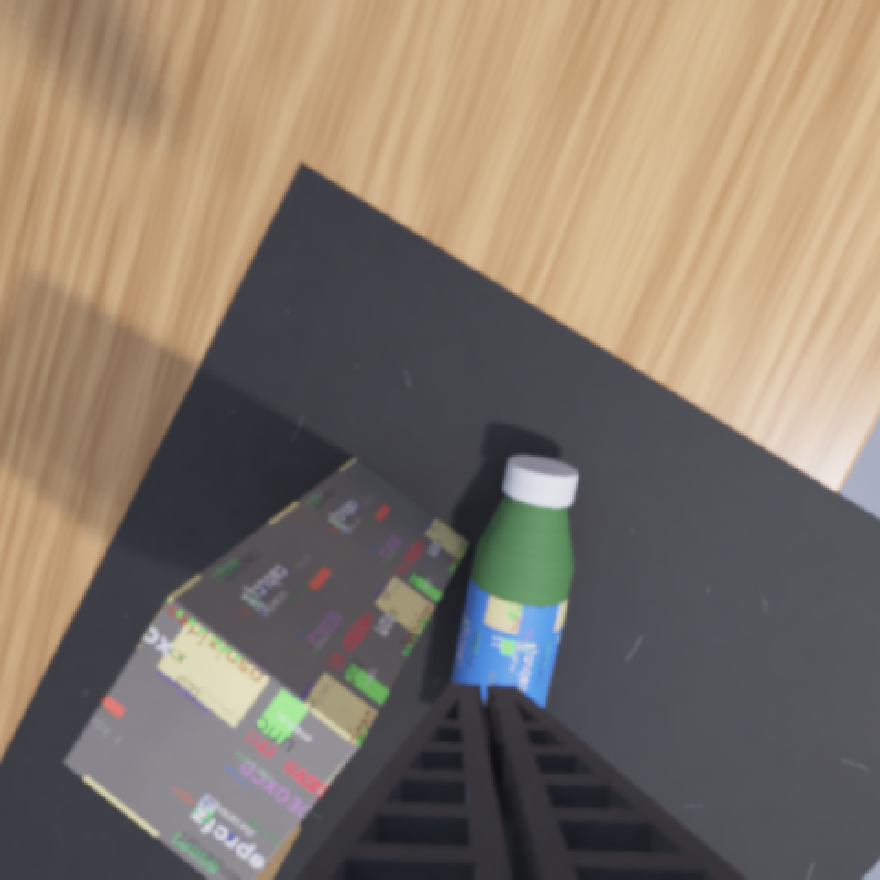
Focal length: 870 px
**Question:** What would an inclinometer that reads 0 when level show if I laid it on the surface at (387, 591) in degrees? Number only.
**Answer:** 90

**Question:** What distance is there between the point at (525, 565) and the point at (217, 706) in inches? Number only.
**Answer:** 6.2

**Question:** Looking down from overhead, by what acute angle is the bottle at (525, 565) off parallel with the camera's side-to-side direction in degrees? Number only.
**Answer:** 80

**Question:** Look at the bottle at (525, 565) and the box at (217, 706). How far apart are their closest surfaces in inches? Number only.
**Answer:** 0.2

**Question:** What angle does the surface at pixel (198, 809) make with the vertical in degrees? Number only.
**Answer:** 90

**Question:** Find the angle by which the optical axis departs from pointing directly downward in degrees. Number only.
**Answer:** 16

